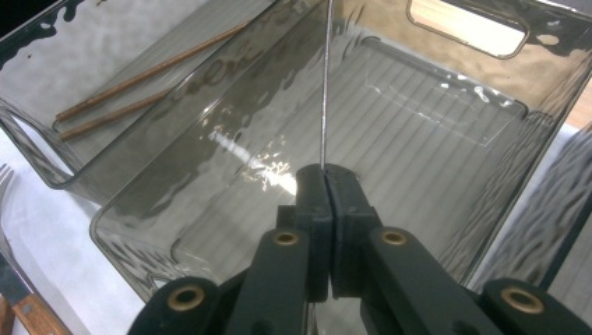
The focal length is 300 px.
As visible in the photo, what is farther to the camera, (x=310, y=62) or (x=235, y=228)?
(x=310, y=62)

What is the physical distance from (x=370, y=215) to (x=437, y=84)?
0.714 ft

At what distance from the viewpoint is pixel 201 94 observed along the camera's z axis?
0.195m

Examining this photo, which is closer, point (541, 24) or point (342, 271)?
point (342, 271)

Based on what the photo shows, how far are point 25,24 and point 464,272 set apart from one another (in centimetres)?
33.0

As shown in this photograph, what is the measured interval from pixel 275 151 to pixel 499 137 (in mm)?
169

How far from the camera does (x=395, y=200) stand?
0.702 ft

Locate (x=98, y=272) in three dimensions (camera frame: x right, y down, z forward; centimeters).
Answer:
(-14.2, 7.6, 21.8)

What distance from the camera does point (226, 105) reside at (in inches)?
7.29

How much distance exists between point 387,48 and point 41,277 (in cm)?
33.3

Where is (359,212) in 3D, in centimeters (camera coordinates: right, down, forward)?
(1.6, 1.1, 7.7)

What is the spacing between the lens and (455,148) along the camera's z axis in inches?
8.89

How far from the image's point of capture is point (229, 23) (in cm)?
31.6

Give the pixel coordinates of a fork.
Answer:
[6, 182]

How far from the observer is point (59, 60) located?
10.15 inches

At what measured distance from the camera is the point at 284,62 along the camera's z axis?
21.2 cm

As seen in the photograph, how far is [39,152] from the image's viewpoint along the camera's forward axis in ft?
0.623
